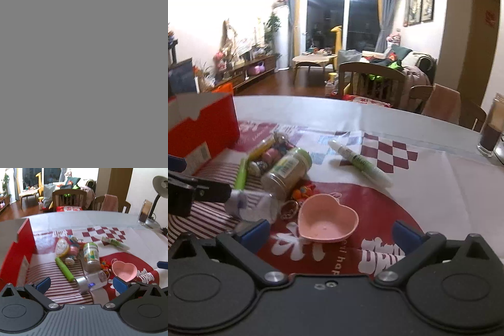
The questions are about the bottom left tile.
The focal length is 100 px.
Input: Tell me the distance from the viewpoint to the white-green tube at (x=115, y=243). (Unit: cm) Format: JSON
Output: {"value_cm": 33.4}
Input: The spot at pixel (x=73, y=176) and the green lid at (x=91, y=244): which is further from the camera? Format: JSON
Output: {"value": "spot at pixel (x=73, y=176)"}
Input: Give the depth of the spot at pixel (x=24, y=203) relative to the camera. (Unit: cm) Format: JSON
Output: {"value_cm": 286.0}
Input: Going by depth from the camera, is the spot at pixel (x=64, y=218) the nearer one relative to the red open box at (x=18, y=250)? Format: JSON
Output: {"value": false}
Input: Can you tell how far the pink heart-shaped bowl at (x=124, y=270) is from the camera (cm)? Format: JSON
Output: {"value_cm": 26.4}
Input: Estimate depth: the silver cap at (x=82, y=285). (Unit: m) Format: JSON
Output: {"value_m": 0.199}
